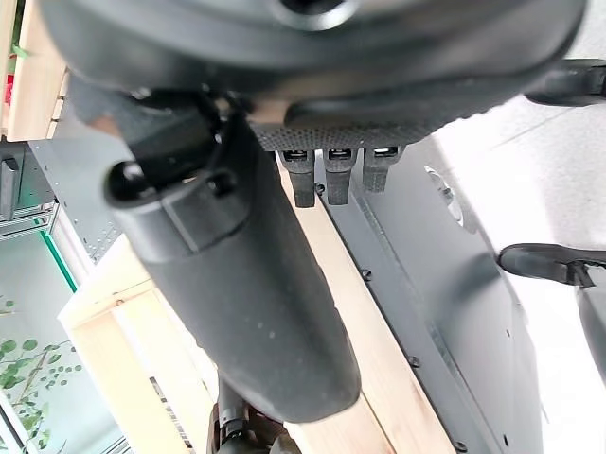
Query: Can you tell how far point column 268, row 250 is from the camera?
Result: 66mm from the camera.
Query: depth check: point column 139, row 253 vs point column 165, row 373, which is farther
Result: Point column 165, row 373 is more distant.
Query: From this vantage point, how far off is point column 147, row 296?
Result: Its depth is about 504mm.
Query: In the actual world, point column 423, row 55 is how far from point column 165, row 373?
Result: Somewhere around 577mm.
Query: If I drew a straight line from point column 139, row 253 to point column 200, row 357, how long would it be?
Result: The distance is about 518mm.
Query: Which object lies further away from the lens, point column 423, row 55 or point column 200, row 357?
Result: Point column 200, row 357, by depth.
